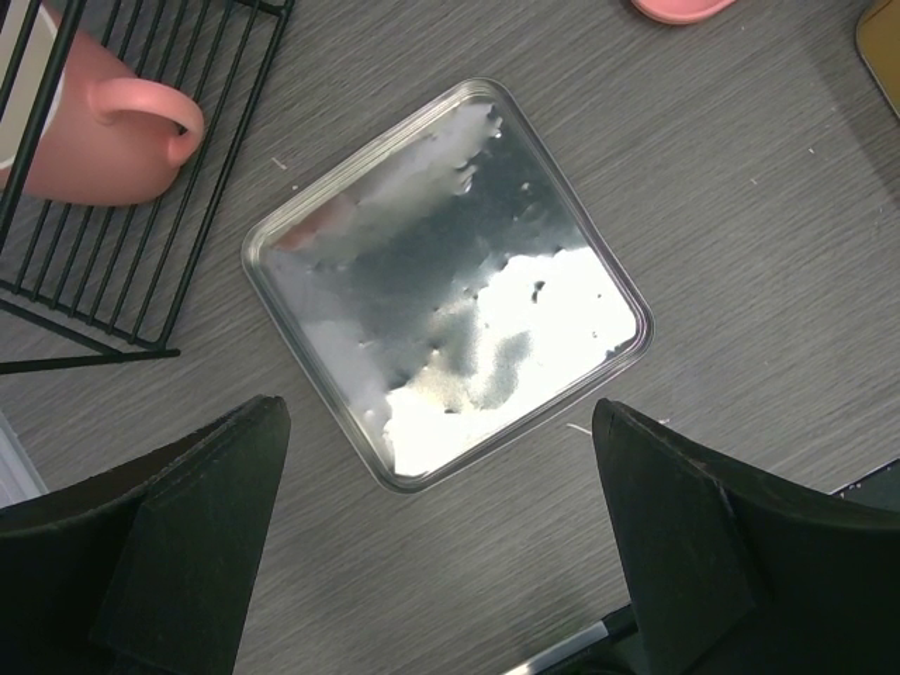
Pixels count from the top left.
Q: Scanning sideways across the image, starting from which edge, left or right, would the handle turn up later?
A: right
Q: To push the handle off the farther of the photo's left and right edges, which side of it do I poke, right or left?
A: left
